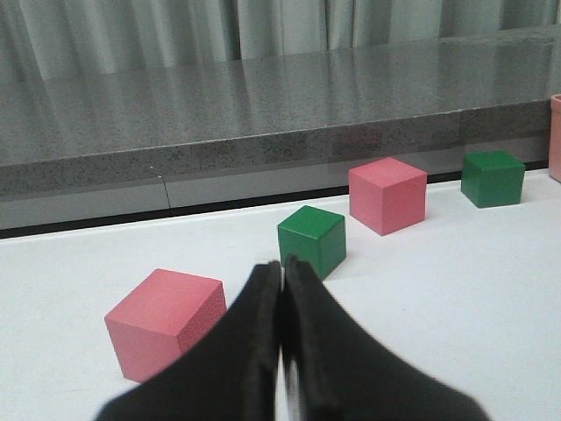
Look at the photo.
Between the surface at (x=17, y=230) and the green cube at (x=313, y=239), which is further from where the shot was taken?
surface at (x=17, y=230)
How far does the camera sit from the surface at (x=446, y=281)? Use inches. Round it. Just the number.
16
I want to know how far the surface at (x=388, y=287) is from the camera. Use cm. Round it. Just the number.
40
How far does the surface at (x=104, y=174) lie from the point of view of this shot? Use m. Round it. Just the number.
0.52
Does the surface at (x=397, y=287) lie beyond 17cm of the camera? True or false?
true
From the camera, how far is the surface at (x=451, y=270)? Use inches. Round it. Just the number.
16
